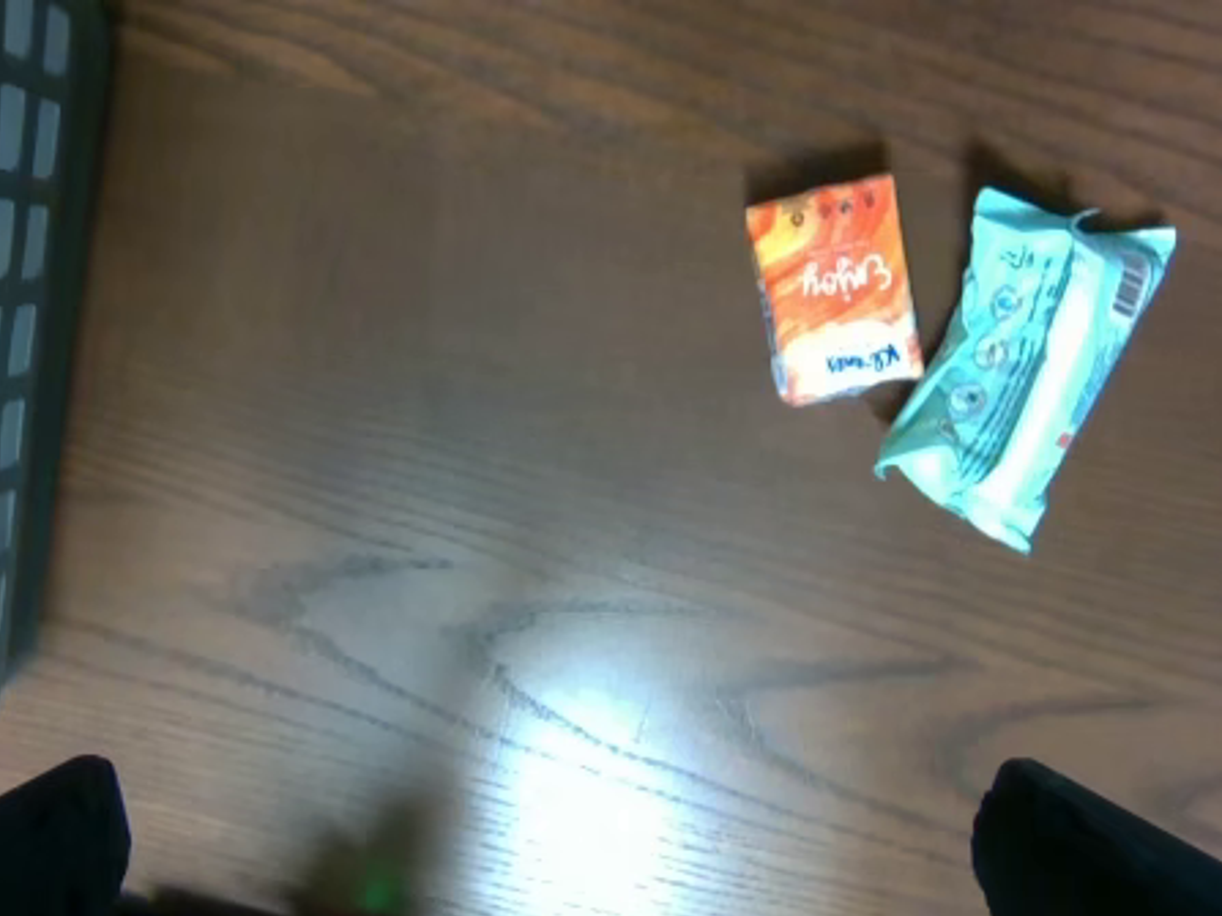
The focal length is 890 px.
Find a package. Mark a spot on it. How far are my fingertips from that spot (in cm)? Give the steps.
Where the fingertips would meet: pixel (539, 808), depth ≈ 9.5 cm
Package: pixel (1062, 285), depth ≈ 32.0 cm
Forward = object depth - fingertip depth = 32.0 - 9.5 = 22.5 cm
Right of the fingertips ≈ 18.7 cm
Down from the fingertips ≈ -10.9 cm
Distance = √(forward² + right² + down²) = √(22.5² + 18.7² + (-10.9)²) = 31.2 cm
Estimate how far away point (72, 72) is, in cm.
32.5
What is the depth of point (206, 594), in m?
0.398
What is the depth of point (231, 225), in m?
0.366
